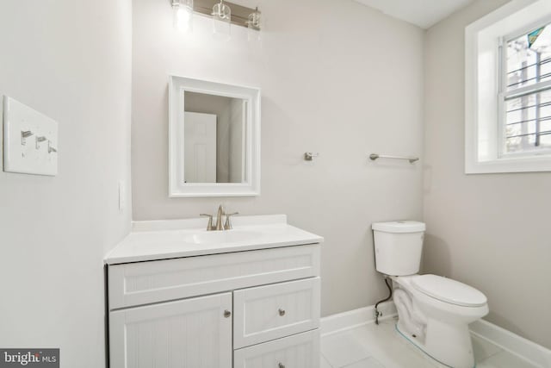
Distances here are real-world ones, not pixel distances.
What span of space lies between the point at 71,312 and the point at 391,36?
8.52 ft

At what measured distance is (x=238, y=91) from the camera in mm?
1474

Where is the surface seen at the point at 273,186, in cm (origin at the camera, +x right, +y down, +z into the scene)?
(-1, 2, 159)

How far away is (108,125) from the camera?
90 centimetres

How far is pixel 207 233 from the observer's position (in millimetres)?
1313

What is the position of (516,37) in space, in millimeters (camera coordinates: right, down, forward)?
(1784, -1085, 1712)

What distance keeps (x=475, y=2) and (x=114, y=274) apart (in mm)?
2886

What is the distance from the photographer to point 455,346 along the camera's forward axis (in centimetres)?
142

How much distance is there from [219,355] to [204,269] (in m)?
0.38

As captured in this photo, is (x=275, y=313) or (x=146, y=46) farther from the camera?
(x=146, y=46)

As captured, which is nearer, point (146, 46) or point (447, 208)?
point (146, 46)

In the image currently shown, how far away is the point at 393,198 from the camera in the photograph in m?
2.01

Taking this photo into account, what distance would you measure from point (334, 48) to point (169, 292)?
6.25 ft

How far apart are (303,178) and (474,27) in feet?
5.79

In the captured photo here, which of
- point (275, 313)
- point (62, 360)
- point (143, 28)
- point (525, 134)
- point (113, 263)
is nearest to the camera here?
point (62, 360)

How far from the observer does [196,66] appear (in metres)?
1.40

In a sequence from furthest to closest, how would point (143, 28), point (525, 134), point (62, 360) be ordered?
point (525, 134) > point (143, 28) > point (62, 360)

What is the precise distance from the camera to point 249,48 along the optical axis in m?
1.52

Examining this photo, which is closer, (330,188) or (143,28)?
(143,28)

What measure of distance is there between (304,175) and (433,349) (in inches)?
55.0

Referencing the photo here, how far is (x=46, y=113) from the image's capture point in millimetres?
482

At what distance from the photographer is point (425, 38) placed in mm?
2141

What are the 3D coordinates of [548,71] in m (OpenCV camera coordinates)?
(1.86, -0.76, 1.57)
